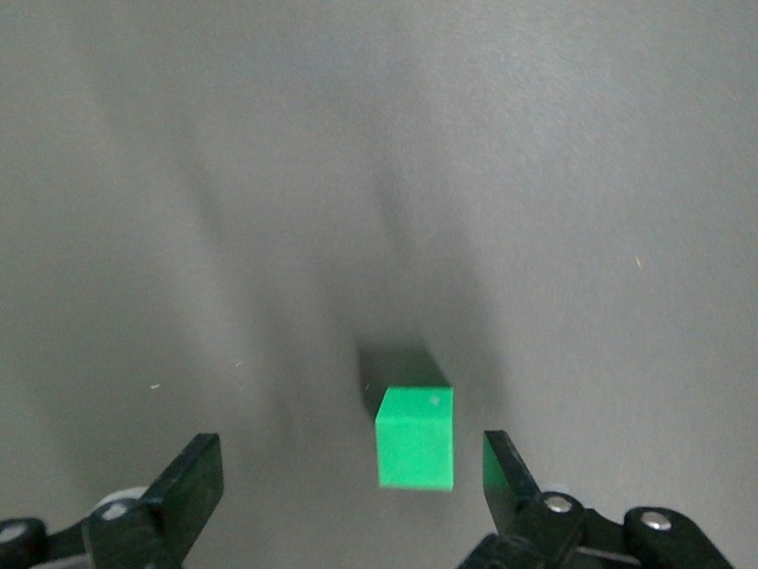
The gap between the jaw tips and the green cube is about 5 cm.
